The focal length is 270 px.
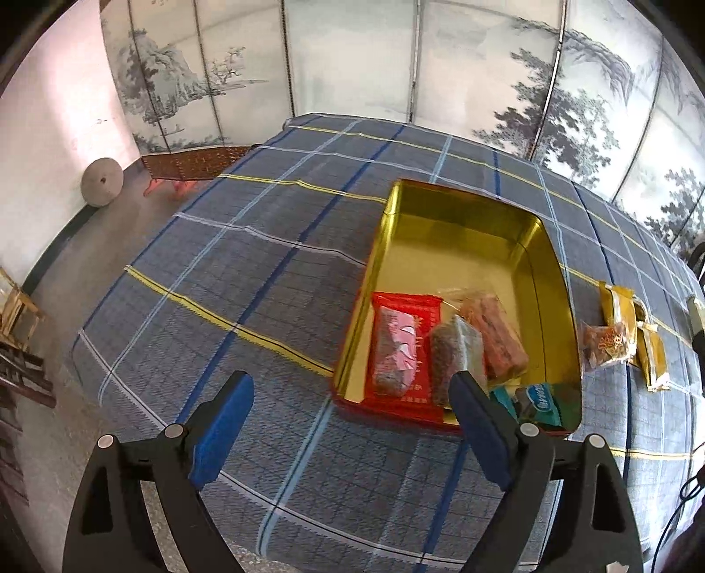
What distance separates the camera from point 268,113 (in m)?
0.983

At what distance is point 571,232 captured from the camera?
309 millimetres

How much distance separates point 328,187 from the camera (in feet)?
1.126

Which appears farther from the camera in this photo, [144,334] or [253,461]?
[144,334]

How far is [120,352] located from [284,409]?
0.189 meters

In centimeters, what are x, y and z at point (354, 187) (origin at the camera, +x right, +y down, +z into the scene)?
(0.3, -15.1, 34.3)

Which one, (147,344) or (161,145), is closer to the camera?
(147,344)

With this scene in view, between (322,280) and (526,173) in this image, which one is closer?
(322,280)

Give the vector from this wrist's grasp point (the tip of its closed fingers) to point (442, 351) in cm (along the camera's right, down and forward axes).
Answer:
(6.3, 0.0, 4.6)

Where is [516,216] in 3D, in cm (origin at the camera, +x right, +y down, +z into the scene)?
(18.4, -9.3, 25.3)

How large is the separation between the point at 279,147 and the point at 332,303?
366mm

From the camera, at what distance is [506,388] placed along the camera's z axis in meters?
0.182

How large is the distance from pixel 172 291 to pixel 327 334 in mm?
178

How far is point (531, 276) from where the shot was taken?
254mm

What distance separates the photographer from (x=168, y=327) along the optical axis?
0.718ft

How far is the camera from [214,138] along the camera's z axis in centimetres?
116.7

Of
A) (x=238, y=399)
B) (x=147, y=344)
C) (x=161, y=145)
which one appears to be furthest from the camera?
(x=161, y=145)

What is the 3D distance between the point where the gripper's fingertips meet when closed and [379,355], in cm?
3.2

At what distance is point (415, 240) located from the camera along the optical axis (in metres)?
0.280

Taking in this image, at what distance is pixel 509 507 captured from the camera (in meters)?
0.040

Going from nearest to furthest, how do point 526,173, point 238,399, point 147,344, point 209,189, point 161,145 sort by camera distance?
point 238,399
point 147,344
point 209,189
point 526,173
point 161,145

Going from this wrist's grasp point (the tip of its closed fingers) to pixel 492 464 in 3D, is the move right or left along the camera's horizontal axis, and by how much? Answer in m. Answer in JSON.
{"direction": "right", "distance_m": 0.043}

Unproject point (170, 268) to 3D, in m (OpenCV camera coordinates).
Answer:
(-0.210, -0.037, 0.263)

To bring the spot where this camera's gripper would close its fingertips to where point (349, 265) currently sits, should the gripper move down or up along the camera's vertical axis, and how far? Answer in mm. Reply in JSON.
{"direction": "up", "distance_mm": 68}

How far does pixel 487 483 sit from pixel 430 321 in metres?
0.135

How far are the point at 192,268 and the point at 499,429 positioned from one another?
30.3 centimetres

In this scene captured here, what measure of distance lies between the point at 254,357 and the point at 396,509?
156mm
